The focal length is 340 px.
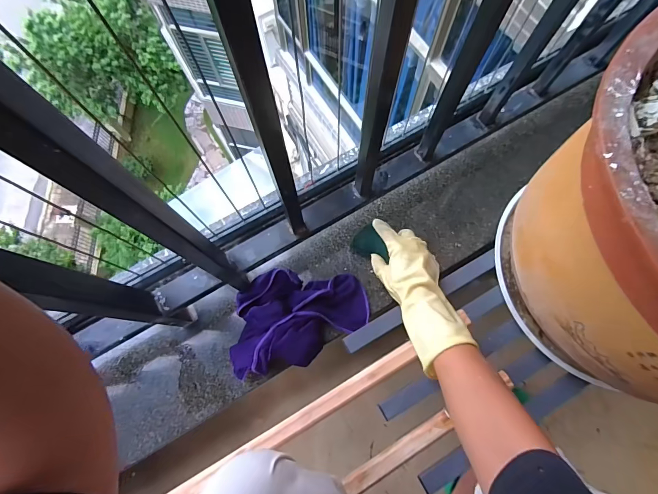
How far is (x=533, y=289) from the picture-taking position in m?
0.442

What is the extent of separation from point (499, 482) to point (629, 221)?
0.844 feet

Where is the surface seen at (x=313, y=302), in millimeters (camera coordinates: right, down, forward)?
(-26, 95, 575)

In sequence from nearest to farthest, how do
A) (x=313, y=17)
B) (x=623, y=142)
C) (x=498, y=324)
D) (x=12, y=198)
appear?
(x=623, y=142) → (x=12, y=198) → (x=498, y=324) → (x=313, y=17)

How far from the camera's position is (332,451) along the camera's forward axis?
0.667 meters

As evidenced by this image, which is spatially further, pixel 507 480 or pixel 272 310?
pixel 272 310

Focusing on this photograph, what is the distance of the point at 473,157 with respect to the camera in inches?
25.83

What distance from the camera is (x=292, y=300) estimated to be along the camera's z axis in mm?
573

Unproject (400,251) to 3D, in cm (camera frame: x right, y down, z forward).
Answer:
(11.4, 0.6, 53.3)

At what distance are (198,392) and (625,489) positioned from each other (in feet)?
2.611

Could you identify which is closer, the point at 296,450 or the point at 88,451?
the point at 88,451

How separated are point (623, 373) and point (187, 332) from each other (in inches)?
24.15

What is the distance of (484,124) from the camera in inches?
22.09

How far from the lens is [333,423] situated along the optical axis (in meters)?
0.683

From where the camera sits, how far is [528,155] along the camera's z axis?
651 mm

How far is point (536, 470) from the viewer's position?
29.9 centimetres

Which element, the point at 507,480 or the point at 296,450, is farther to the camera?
the point at 296,450

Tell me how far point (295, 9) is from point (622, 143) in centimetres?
240.1

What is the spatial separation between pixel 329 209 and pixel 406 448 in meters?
0.370

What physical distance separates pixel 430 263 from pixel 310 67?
248.5 cm

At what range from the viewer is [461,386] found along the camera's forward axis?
39.7 centimetres

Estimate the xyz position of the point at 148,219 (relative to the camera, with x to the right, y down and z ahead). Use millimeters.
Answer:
(-153, -23, 283)

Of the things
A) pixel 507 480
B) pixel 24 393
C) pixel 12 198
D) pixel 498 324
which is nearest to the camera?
pixel 24 393
